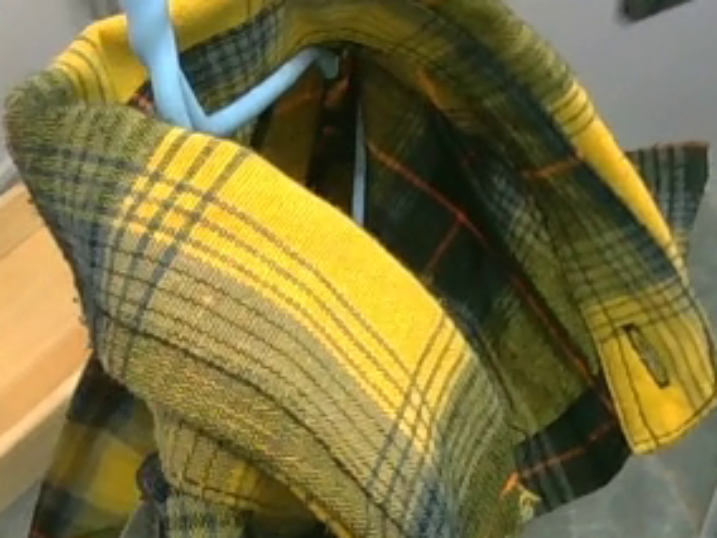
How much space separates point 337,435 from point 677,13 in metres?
0.821

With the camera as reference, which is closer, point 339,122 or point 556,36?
point 339,122

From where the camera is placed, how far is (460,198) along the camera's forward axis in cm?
19.5

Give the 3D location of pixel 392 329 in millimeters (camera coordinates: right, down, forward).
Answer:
(4, 7, 121)

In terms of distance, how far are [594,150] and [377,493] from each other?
0.301 feet

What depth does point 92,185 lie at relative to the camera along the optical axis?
110mm

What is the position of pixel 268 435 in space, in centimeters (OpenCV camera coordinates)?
(-1.0, 1.9, 11.1)

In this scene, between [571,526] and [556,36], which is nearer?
[571,526]

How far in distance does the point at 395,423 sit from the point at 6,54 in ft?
3.187

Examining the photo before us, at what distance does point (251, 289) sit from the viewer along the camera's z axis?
0.109 metres

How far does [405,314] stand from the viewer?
12.3 centimetres

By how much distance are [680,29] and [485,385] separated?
0.799m

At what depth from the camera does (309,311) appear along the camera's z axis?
0.112 meters

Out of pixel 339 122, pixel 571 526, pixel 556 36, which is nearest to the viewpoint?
pixel 339 122

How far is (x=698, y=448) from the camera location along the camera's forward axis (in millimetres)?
718

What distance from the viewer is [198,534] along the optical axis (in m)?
0.114

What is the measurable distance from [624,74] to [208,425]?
33.93 inches

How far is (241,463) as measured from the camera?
0.114 m

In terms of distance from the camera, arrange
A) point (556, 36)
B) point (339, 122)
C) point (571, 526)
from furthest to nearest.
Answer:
point (556, 36)
point (571, 526)
point (339, 122)

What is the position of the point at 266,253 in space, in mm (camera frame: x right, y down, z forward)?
(-10, -2, 111)

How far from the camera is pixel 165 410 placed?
0.111 m

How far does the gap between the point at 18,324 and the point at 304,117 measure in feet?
2.363
